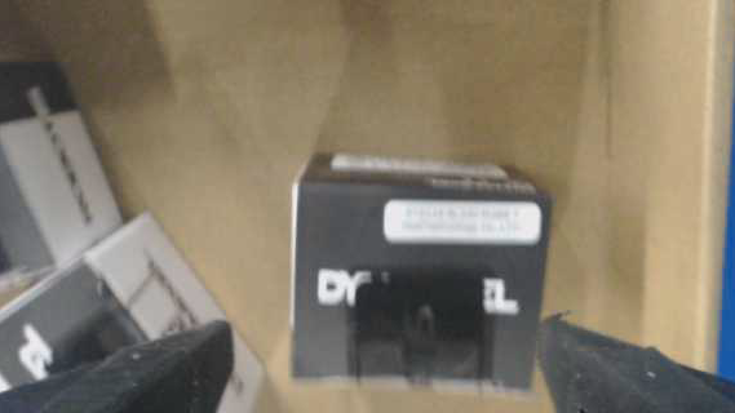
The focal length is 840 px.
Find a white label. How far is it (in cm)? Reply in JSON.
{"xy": [463, 222], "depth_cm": 18.8}
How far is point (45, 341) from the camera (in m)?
0.20
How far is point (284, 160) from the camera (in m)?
0.24
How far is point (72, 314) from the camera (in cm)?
19.6
